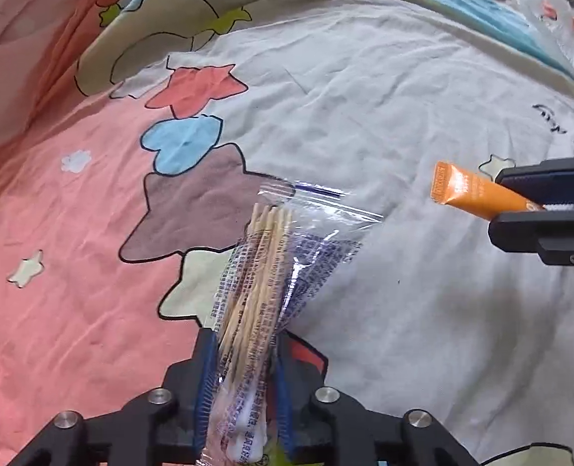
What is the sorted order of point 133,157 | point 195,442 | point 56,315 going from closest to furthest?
point 195,442, point 56,315, point 133,157

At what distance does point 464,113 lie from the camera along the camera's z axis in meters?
0.188

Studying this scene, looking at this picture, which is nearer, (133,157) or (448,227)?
(448,227)

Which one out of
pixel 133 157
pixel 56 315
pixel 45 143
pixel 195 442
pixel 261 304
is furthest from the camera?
pixel 45 143

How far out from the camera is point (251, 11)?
0.976ft

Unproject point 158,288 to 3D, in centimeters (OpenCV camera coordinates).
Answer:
(-6.3, 2.7, 14.1)

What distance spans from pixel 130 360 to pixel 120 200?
0.333 ft

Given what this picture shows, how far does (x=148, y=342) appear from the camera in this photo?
0.126 meters

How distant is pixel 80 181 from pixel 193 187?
0.323 ft

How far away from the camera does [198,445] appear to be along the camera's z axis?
5.9 centimetres

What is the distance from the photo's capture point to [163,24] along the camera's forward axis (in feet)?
0.904

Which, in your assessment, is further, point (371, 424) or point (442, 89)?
point (442, 89)

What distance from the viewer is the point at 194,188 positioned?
0.170 meters

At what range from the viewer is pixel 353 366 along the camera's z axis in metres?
0.116

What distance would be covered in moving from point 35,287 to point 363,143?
22.4cm

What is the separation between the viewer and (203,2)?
280mm

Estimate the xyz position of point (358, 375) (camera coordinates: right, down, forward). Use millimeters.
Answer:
(31, 57, 114)

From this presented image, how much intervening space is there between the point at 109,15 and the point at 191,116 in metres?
0.221

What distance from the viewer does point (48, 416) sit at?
0.104 m

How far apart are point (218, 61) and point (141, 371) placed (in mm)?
253

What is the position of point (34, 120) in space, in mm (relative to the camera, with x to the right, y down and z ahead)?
(-272, -136, 244)

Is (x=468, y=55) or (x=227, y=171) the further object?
(x=468, y=55)

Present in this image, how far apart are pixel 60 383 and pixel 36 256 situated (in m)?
0.095
